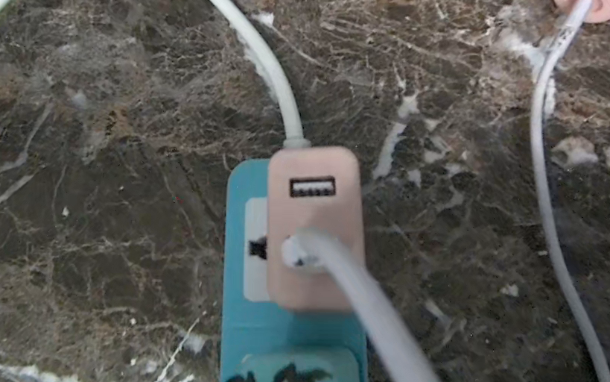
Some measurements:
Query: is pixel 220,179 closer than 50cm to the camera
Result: Yes.
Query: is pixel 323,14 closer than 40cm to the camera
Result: Yes.
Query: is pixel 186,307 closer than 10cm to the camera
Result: No.
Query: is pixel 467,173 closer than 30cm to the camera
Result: Yes.
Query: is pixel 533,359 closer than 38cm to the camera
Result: Yes.
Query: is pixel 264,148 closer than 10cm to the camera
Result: No.
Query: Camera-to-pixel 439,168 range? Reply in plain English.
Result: From the lens, pixel 439,168 is about 21.4cm away.
